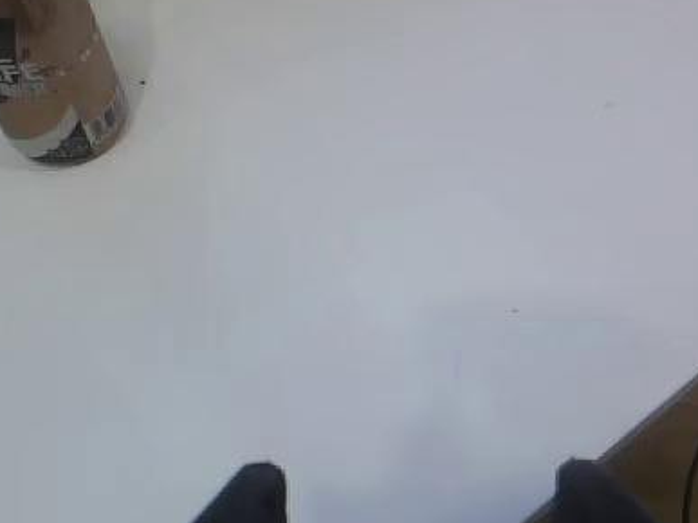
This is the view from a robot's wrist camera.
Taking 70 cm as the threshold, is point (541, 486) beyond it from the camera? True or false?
False.
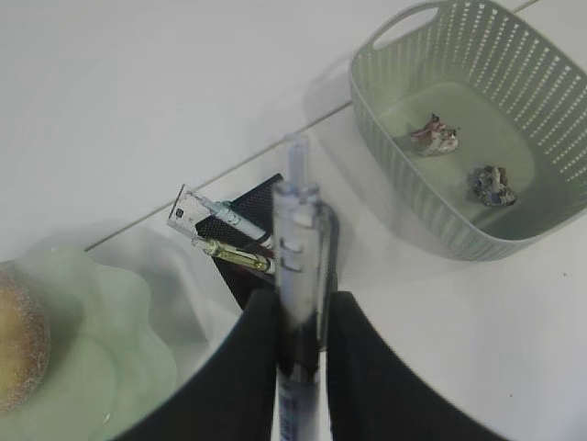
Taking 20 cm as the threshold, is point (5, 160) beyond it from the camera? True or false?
True.
